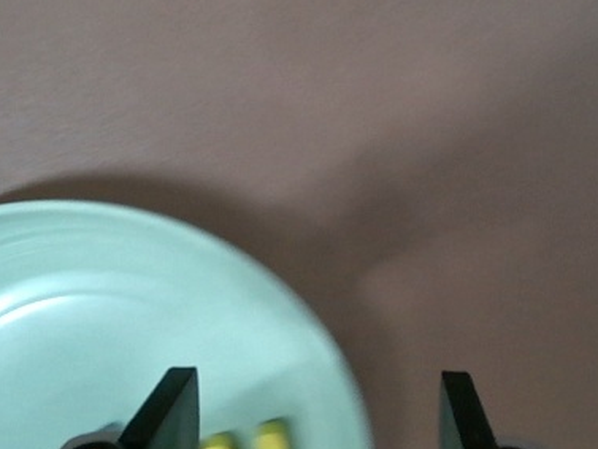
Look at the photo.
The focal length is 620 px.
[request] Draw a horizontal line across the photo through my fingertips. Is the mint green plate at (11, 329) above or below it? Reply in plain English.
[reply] The mint green plate at (11, 329) appears above the fingertips in the photo.
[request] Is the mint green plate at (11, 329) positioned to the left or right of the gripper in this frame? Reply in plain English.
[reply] From the hand's current position, the mint green plate is to the left.
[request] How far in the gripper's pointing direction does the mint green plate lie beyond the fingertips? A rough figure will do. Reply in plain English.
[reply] In the pointing direction, the distance still to close between the jaws and the mint green plate is 2 inches.
